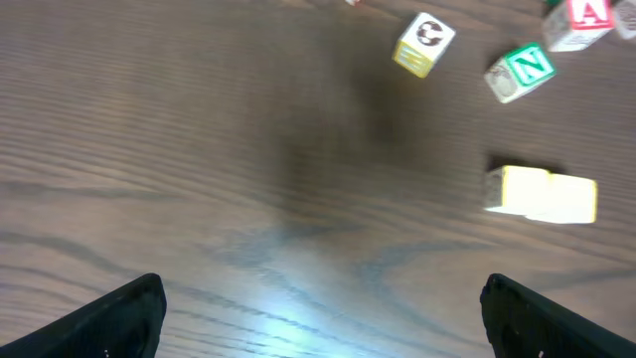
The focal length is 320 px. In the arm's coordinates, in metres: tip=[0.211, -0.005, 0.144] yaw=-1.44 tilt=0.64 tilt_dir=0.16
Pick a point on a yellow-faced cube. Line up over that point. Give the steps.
Yellow-faced cube: at (570, 203)
Spot straight below the gripper: (322, 261)
Gap right in the image ≈ 0.170 m
Gap up in the image ≈ 0.041 m
Image right, in the arm's axes = (cos(yaw), sin(yaw)) = (cos(-1.44), sin(-1.44)) = (0.130, -0.991)
Image up, in the arm's axes = (-sin(yaw), cos(yaw)) = (0.991, 0.130)
Move = gap right × image right + gap up × image up = 0.170 × (0.130, -0.991) + 0.041 × (0.991, 0.130) = (0.063, -0.163) m
Target = tip + move = (0.211, -0.005) + (0.063, -0.163) = (0.274, -0.168) m
Length of the move = √(0.063² + (-0.163)²) = 0.175 m
Lined up before the move (within 0.02 m)? 0.175 ≥ 0.02, so no
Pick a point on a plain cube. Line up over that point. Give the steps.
Plain cube: at (515, 183)
Spot straight below the gripper: (322, 261)
Gap right in the image ≈ 0.132 m
Gap up in the image ≈ 0.054 m
Image right, in the arm's axes = (cos(yaw), sin(yaw)) = (cos(-1.44), sin(-1.44)) = (0.130, -0.991)
Image up, in the arm's axes = (-sin(yaw), cos(yaw)) = (0.991, 0.130)
Move = gap right × image right + gap up × image up = 0.132 × (0.130, -0.991) + 0.054 × (0.991, 0.130) = (0.071, -0.124) m
Target = tip + move = (0.211, -0.005) + (0.071, -0.124) = (0.282, -0.129) m
Length of the move = √(0.071² + (-0.124)²) = 0.143 m
Lined up before the move (within 0.02 m)? 0.143 ≥ 0.02, so no
